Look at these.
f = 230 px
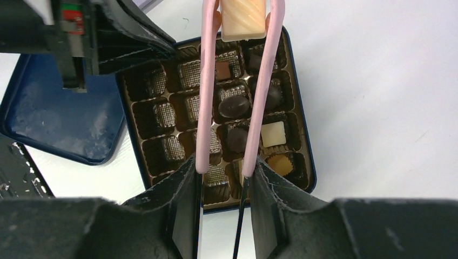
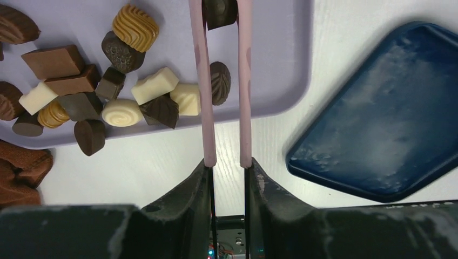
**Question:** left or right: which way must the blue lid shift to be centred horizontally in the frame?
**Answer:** Left

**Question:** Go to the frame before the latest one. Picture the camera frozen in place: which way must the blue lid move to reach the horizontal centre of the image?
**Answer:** Right

